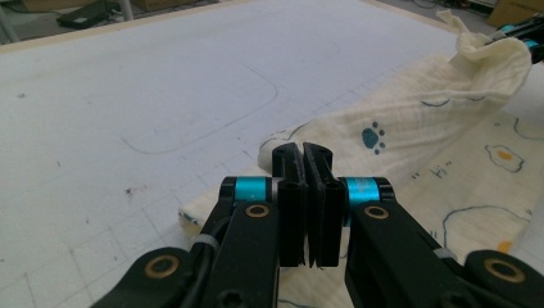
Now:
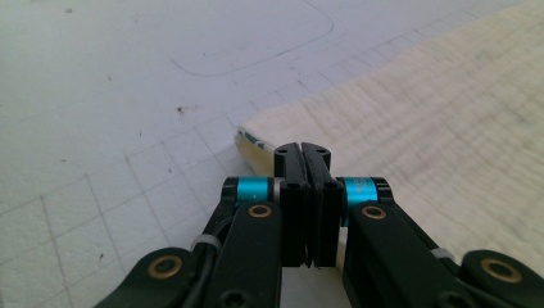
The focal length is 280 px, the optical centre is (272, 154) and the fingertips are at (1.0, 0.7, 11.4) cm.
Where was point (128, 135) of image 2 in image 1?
[75, 224]
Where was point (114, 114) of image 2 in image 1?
[61, 203]
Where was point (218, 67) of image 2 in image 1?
[168, 143]
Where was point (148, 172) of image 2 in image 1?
[92, 263]
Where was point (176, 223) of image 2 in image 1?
out of view
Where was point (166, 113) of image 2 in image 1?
[114, 196]
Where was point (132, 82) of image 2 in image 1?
[82, 166]
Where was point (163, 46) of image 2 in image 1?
[115, 126]
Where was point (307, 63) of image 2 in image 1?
[252, 132]
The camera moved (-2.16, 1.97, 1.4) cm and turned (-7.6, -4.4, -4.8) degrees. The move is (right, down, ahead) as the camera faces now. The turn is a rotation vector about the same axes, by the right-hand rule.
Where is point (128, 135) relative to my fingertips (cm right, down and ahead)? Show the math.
Same point in image 1: (75, 224)
Lens distortion: small
With the camera's turn undone = (75, 224) rotated by (7.6, 4.4, 4.8) degrees = (106, 169)
Shift in y = 169 - 135 = 34 px
Pixels from centre = 169 - 154 = 15 px
Depth = (focal length · move down - pixels from centre · move ahead) / shift = (280 · 1.97 - 15 · 1.4) / 34 = (551.6 - 21) / 34 = 530.6 / 34 = 15.6 cm
Right of the camera = (x - centre x) · depth / focal length = (128 - 272) · 15.6 / 280 = -8.0 cm
Down from the camera = (y - centre y) · depth / focal length = (135 - 154) · 15.6 / 280 = -1.1 cm
Offset = (right, down, depth) - fingertips = (-8.0, -1.1, 15.6) - (1.0, 0.7, 11.4) = (-9.0, -1.8, 4.2) cm
Is that point where the fingertips would close? no
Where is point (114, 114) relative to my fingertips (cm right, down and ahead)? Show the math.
Same point in image 1: (61, 203)
Lens distortion: small
With the camera's turn undone = (61, 203) rotated by (7.6, 4.4, 4.8) degrees = (93, 148)
Shift in y = 148 - 114 = 34 px
Pixels from centre = 148 - 154 = -6 px
Depth = (focal length · move down - pixels from centre · move ahead) / shift = (280 · 1.97 - (-6) · 1.4) / 34 = (551.6 - (-8.4)) / 34 = 560 / 34 = 16.5 cm
Right of the camera = (x - centre x) · depth / focal length = (114 - 272) · 16.5 / 280 = -9.3 cm
Down from the camera = (y - centre y) · depth / focal length = (114 - 154) · 16.5 / 280 = -2.4 cm
Offset = (right, down, depth) - fingertips = (-9.3, -2.4, 16.5) - (1.0, 0.7, 11.4) = (-10.3, -3.1, 5.1) cm
Is that point where the fingertips would close? no
